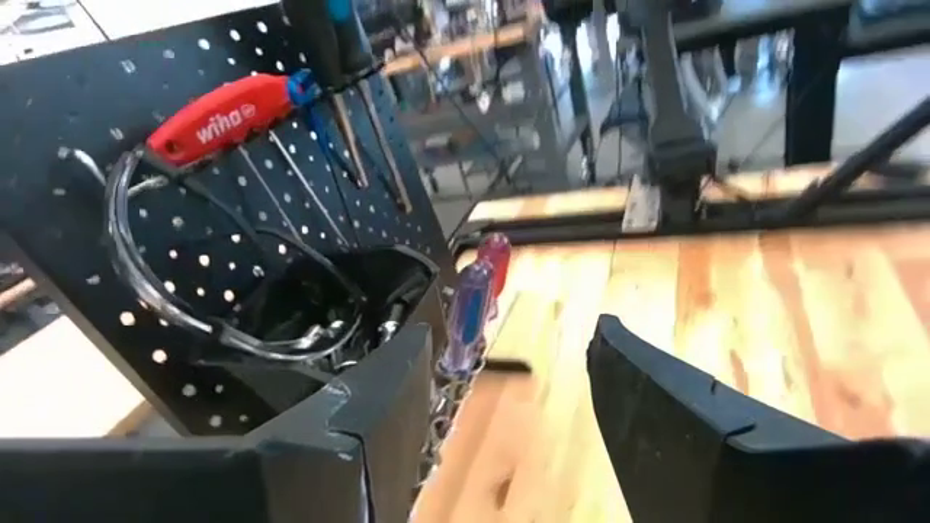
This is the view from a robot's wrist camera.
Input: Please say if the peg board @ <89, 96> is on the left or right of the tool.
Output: Left.
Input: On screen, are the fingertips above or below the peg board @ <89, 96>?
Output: Below.
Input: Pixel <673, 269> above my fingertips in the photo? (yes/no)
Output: Yes.
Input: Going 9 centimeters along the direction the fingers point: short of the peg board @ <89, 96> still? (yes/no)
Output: Yes.
